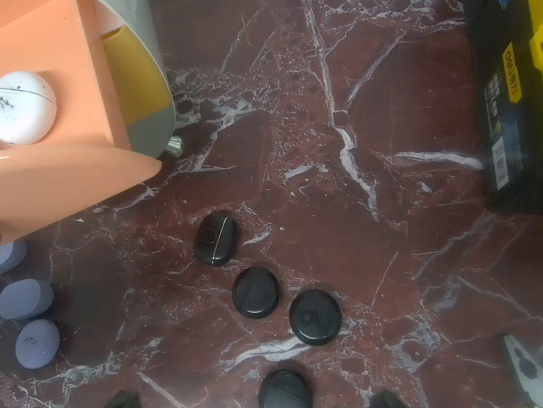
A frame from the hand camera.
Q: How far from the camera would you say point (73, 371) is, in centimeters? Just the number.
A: 33.2
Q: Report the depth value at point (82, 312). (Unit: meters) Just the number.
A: 0.355
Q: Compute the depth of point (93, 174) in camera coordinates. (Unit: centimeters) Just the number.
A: 18.2
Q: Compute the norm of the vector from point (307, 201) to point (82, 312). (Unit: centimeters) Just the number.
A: 28.8
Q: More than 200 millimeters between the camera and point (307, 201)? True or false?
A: True.
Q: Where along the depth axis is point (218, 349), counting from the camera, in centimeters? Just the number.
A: 31.9
